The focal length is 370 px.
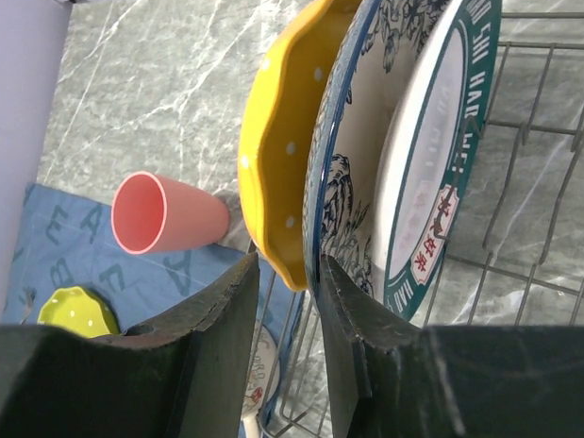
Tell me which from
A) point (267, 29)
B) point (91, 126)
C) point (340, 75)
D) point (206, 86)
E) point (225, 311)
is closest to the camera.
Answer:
point (225, 311)

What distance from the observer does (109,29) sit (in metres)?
0.578

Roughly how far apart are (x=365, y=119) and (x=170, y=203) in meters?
0.233

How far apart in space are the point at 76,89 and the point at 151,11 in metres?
0.191

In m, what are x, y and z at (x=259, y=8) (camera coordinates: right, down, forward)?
(-0.037, -0.246, 0.431)

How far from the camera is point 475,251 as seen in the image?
0.301 metres

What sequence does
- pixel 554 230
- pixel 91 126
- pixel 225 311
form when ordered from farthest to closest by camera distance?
1. pixel 91 126
2. pixel 554 230
3. pixel 225 311

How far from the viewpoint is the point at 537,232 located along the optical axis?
28.0cm

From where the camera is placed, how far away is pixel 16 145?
646 millimetres

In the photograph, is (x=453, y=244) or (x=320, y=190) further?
(x=453, y=244)

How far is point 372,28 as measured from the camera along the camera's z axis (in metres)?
0.141

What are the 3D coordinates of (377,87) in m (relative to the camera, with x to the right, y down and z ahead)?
(0.036, -0.056, 0.156)

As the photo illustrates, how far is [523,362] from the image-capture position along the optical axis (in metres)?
0.031

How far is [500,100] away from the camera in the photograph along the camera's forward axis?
298 mm

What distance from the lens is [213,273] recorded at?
1.415ft

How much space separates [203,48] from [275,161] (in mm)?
360

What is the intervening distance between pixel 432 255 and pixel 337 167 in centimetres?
16.2

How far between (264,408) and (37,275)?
1.539 ft

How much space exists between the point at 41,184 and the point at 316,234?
0.672 metres

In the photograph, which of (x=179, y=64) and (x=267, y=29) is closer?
(x=267, y=29)

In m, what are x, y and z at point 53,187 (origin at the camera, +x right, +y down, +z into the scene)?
(-0.399, -0.053, 0.623)

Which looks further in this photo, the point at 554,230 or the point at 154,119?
the point at 154,119

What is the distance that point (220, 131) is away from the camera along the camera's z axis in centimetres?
44.8
